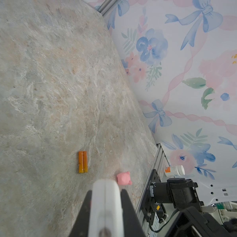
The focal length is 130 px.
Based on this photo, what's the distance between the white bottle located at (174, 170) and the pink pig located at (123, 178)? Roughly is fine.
38 cm
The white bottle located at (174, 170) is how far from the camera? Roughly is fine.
65 cm
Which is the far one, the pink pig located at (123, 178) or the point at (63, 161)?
the pink pig located at (123, 178)
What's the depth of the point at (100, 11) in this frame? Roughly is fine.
67 cm
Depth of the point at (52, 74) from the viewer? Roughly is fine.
29 cm
